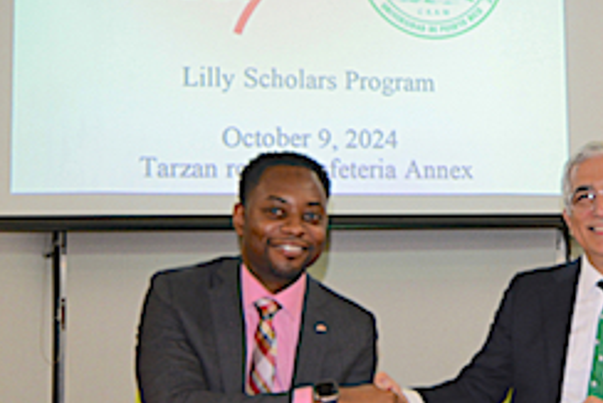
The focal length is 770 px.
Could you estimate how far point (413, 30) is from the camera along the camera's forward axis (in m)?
2.68

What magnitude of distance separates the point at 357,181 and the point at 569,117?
0.79 m

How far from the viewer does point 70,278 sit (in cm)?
276

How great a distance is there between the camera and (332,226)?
8.53ft

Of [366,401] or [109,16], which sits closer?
[366,401]

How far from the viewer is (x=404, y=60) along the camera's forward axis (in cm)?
266

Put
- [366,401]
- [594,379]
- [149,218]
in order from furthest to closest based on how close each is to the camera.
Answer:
[149,218]
[594,379]
[366,401]

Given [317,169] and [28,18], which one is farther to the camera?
[28,18]

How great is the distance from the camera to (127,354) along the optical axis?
2.74m

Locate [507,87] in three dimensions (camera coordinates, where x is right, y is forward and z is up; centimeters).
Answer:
(72, 265, 40)

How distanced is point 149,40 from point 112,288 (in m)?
0.83

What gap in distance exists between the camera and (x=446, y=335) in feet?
9.02

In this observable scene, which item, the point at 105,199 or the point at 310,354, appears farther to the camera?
the point at 105,199

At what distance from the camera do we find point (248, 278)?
1.92 metres

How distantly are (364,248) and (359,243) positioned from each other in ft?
0.08

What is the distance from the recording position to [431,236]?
109 inches

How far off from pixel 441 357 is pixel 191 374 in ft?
4.36

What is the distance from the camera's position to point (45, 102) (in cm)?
263

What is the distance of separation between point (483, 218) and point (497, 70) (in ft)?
1.72

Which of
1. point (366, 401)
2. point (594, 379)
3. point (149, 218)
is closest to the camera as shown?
point (366, 401)

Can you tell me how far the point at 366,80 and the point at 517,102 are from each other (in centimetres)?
53

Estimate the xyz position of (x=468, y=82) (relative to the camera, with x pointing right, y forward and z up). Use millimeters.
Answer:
(584, 2654, 411)

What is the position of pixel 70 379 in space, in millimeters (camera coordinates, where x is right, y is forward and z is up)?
(-762, 2739, -608)
